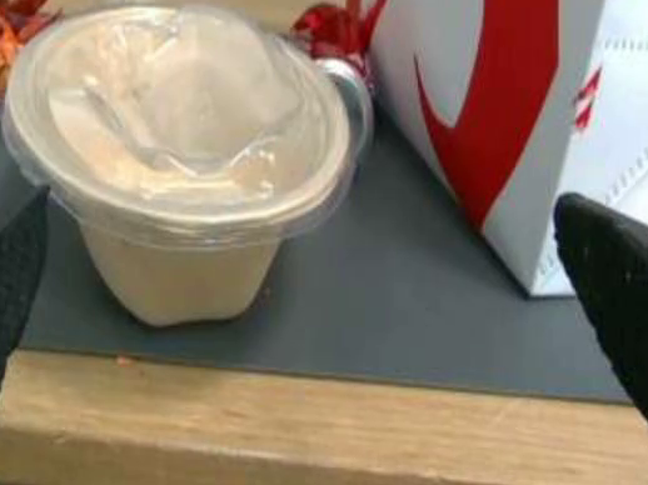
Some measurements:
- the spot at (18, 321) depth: 10.1 cm.
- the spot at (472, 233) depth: 34.0 cm.
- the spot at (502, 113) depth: 31.5 cm.
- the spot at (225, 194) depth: 21.6 cm.
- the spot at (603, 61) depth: 26.1 cm.
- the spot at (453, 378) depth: 25.0 cm.
